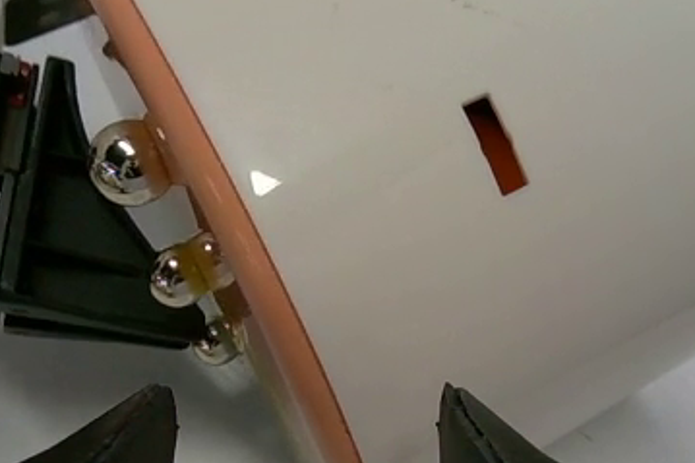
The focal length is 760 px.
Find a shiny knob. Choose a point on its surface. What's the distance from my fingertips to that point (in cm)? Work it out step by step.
Where the fingertips would meet: pixel (305, 406), depth ≈ 14.9 cm
Shiny knob: pixel (128, 169), depth ≈ 17.9 cm
Ahead = object depth - fingertip depth = 17.9 - 14.9 = 3.0 cm
Right of the fingertips ≈ -4.3 cm
Down from the fingertips ≈ -5.2 cm
Straight-line distance = sqrt(ahead^2 + right^2 + down^2) = sqrt(3.0^2 + (-4.3)^2 + (-5.2)^2) = 7.4 cm
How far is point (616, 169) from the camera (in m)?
0.181
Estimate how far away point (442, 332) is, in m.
0.177
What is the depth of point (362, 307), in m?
0.169
